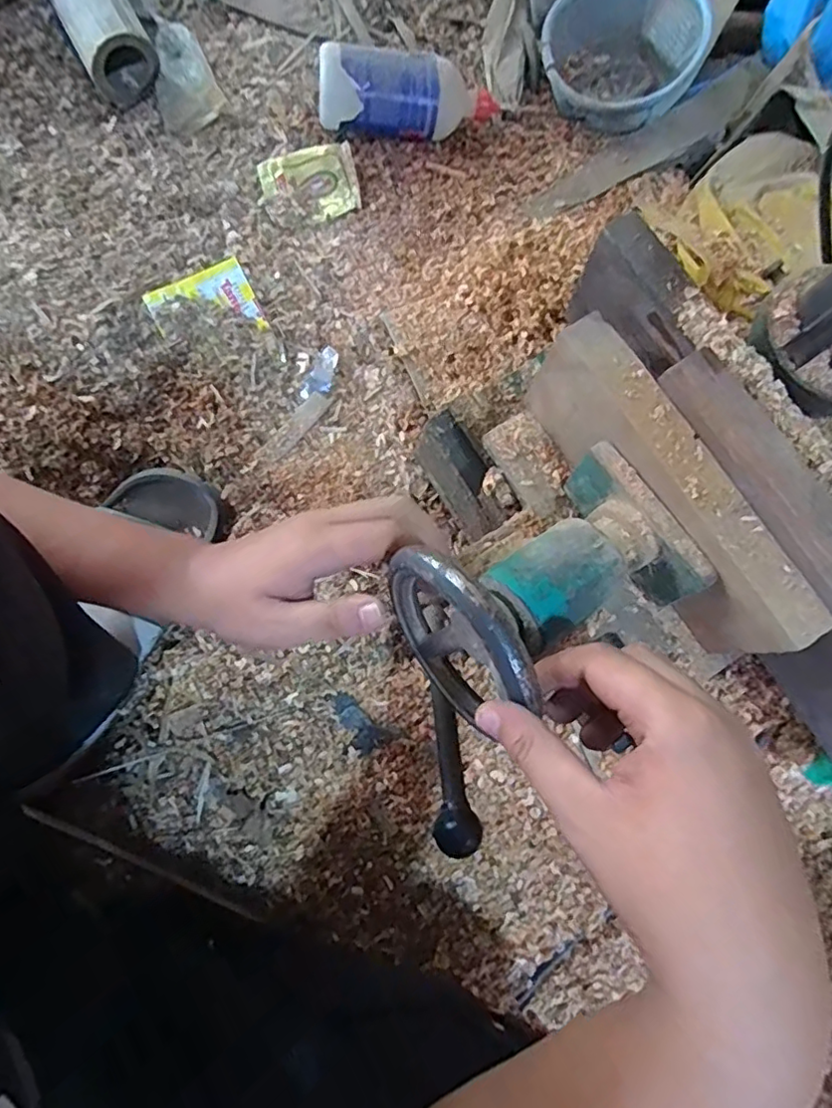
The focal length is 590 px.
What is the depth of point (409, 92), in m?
0.589
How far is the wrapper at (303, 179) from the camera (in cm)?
62.0
